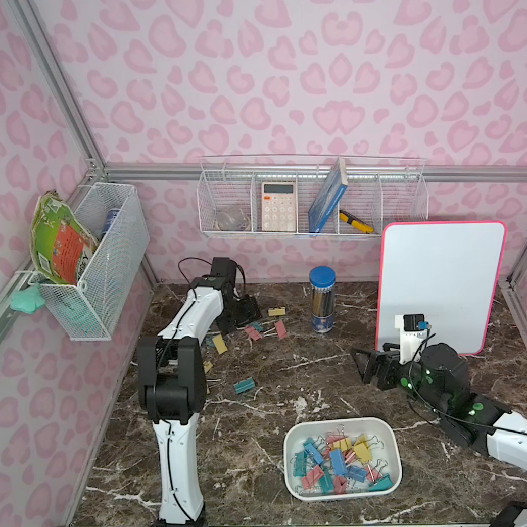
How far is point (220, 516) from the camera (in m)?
0.797
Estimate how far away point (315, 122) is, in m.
0.903
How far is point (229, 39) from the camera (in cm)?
77.6
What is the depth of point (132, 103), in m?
0.862
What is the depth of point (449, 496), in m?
0.814
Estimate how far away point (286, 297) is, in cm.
119.8
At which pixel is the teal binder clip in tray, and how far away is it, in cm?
(300, 458), 85.2 cm
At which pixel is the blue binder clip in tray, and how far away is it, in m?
(314, 453), 0.850 m
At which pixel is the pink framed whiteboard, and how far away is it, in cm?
(444, 273), 89.2 cm
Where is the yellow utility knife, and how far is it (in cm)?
(361, 225), 98.1 cm
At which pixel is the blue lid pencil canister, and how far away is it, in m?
(323, 278), 0.966 m
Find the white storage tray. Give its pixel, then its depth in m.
(325, 458), 0.834 m
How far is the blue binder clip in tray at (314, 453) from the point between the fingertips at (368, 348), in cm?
27.5
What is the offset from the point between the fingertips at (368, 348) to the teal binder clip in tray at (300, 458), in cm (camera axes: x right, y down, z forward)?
-14.2, 25.4, 6.8
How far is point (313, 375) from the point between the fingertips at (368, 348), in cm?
27.0
